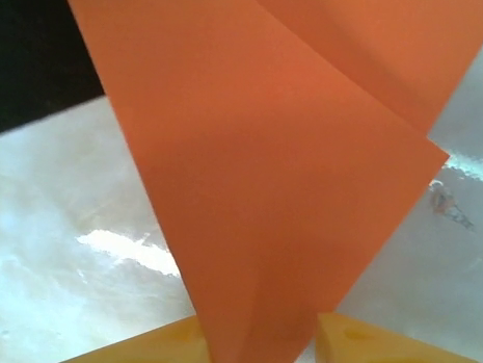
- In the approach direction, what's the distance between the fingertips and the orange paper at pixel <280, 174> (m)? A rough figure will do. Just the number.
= 0.01
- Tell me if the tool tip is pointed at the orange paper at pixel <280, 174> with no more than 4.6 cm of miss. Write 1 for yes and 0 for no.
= 1
